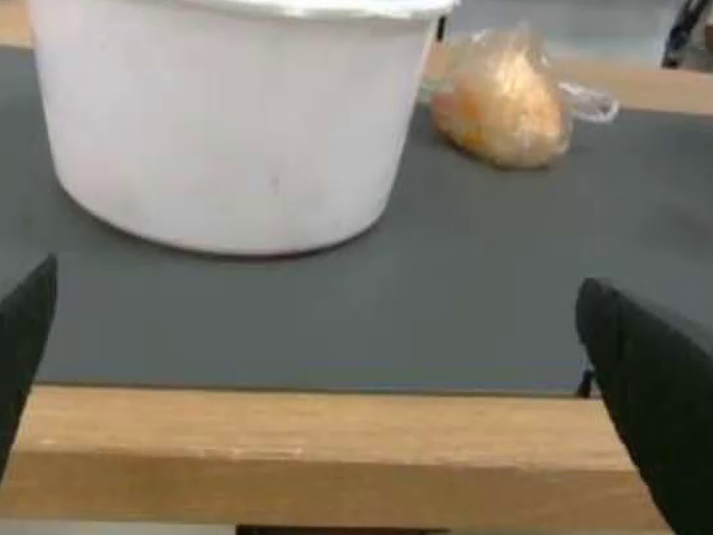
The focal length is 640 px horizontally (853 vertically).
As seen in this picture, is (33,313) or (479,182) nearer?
(33,313)

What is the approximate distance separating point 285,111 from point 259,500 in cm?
12.2

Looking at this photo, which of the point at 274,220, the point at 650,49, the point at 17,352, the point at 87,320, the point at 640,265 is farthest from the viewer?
the point at 650,49

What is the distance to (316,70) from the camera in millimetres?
266

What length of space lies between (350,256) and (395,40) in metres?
0.09

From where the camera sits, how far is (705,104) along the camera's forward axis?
30.09 inches

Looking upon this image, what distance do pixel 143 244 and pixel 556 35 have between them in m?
3.10

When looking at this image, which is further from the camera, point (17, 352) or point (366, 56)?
point (366, 56)

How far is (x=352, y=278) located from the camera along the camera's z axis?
12.50 inches

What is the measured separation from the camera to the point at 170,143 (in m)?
0.27

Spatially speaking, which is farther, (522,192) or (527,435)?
(522,192)

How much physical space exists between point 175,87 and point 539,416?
0.593ft

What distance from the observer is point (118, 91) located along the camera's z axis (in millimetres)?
258

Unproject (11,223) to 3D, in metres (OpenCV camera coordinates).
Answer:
(-0.171, -0.017, 0.292)

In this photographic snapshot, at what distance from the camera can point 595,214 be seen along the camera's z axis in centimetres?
43.9

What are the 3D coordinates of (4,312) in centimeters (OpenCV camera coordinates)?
(-5.9, 0.6, 9.9)

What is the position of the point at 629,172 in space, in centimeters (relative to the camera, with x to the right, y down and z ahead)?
(20.9, -5.5, 51.9)

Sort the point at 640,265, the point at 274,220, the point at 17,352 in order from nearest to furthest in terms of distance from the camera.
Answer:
the point at 17,352
the point at 274,220
the point at 640,265

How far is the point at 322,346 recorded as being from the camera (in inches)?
10.64

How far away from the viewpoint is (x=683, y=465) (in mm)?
98

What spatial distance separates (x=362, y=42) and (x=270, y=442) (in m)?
0.13

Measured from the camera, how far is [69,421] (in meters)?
0.21

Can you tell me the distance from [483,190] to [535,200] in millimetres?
35
